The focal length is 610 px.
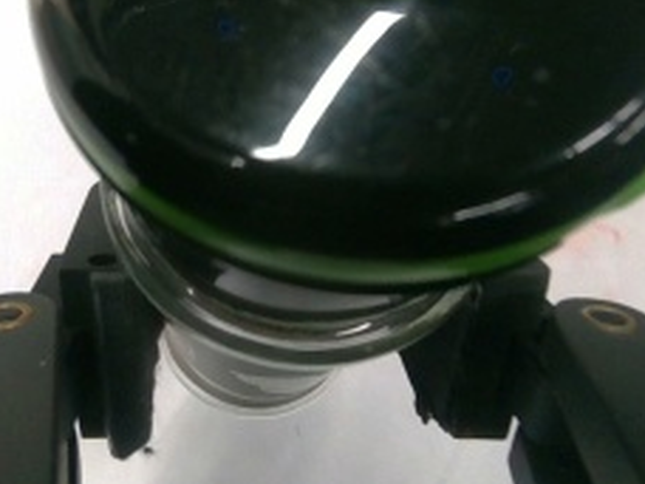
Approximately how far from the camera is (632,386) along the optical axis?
0.232 ft

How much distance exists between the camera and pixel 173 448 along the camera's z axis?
0.161 metres

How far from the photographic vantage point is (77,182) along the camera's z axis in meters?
0.184

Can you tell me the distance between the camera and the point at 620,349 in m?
0.077

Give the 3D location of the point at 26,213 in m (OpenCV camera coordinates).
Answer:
(-0.090, -0.009, 0.177)

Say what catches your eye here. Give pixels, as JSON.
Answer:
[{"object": "black-lidded glass jar", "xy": [369, 94]}]

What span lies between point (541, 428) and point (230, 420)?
104mm

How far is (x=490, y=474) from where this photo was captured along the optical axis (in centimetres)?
17.5

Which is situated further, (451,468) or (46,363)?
(451,468)

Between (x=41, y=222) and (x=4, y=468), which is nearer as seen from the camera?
(x=4, y=468)

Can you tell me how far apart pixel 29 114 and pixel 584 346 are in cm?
17.6

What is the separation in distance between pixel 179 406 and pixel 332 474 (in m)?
0.046

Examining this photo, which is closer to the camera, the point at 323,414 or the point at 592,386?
the point at 592,386

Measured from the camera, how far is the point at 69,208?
0.591 ft

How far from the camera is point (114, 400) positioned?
0.082m

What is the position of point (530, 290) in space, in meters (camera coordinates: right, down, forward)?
(0.026, 0.006, 0.083)

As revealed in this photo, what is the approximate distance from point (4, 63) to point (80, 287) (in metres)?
0.150

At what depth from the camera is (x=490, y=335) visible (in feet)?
0.283
